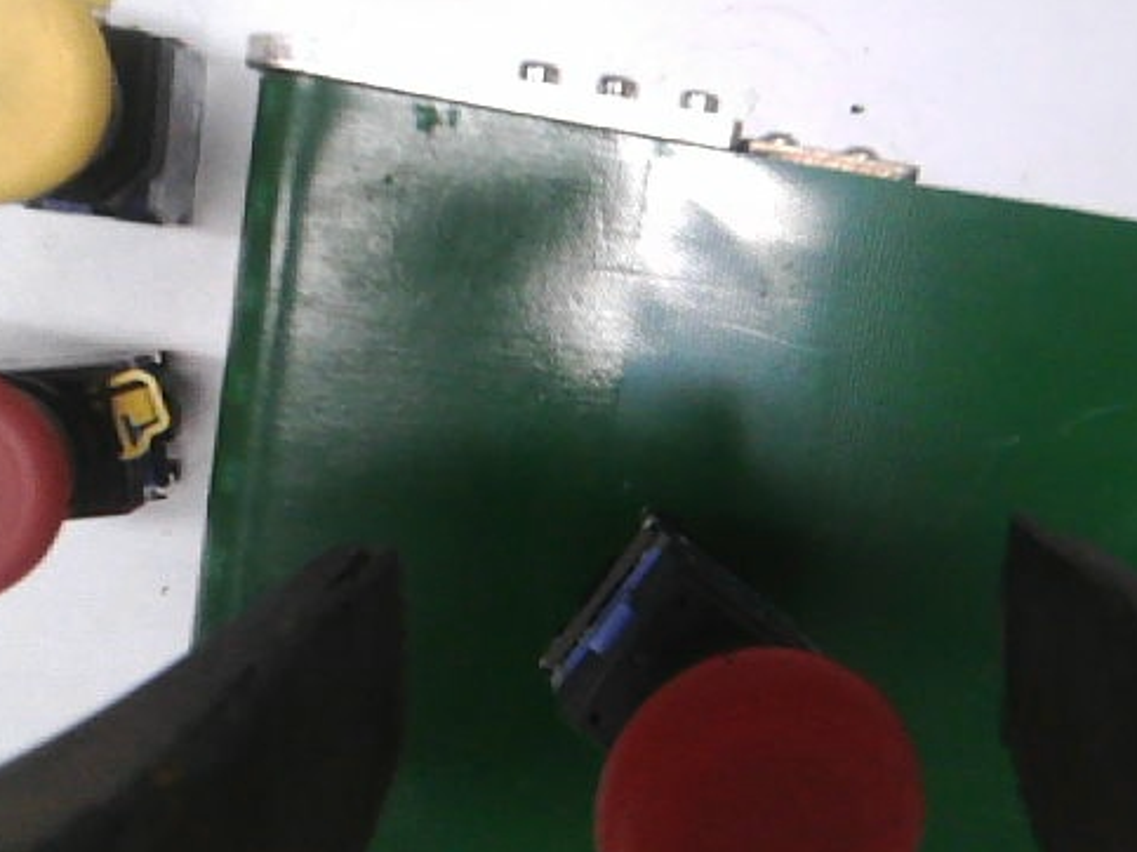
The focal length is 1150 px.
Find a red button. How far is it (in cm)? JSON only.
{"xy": [759, 806], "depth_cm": 12.8}
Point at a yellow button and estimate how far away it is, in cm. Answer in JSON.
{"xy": [27, 57], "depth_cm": 17.3}
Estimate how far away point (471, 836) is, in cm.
20.0
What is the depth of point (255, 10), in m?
0.246
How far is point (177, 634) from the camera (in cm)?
25.6
